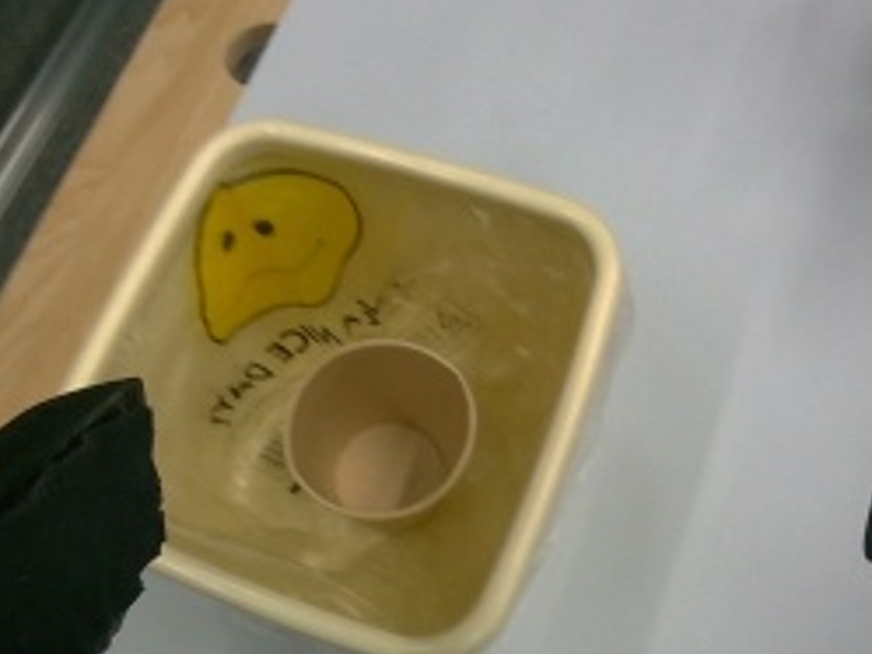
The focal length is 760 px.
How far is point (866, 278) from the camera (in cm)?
38.7
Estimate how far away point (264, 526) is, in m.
0.35
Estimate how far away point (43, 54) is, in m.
1.33
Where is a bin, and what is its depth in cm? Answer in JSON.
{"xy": [576, 285], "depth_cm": 26.5}
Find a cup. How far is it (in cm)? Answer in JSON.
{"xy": [379, 435], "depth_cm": 37.8}
